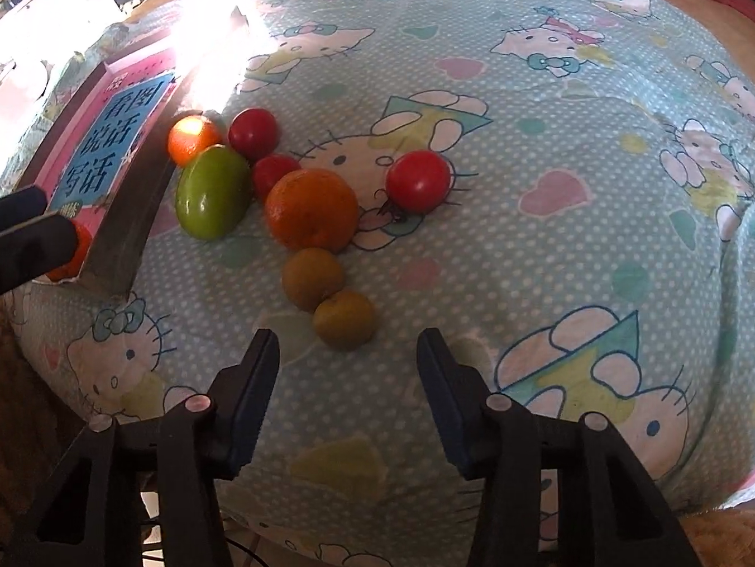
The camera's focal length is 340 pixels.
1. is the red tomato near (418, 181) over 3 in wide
No
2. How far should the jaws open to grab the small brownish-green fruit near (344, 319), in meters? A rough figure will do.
0.02 m or so.
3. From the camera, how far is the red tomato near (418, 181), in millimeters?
I'd estimate 148 mm.
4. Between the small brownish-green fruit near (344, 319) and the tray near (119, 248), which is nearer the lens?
The small brownish-green fruit is the nearer one.
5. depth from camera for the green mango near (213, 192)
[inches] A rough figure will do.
I'd estimate 6 in.
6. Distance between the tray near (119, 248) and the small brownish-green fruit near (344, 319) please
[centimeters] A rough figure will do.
Straight line: 14 cm.
